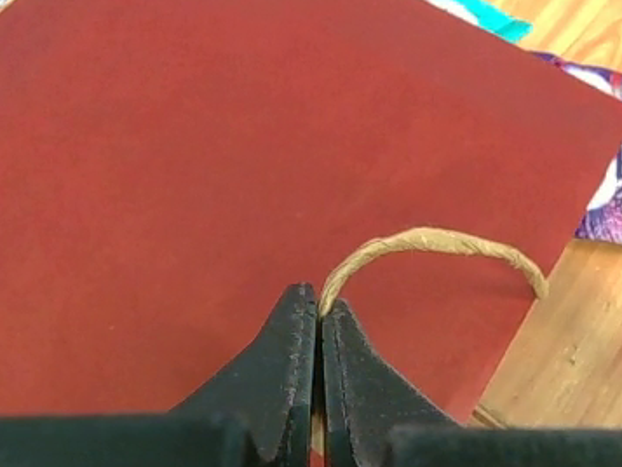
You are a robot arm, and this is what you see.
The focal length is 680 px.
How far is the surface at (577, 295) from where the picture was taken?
Looks like 40.4 centimetres.
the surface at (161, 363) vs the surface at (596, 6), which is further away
I think the surface at (596, 6).
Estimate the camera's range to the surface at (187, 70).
26.3 centimetres, roughly.
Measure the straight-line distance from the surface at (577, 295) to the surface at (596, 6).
Straight line: 22.4 centimetres.
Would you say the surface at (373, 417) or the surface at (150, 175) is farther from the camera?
The surface at (150, 175) lies farther out.
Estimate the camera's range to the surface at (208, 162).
It's 24.7 centimetres away.
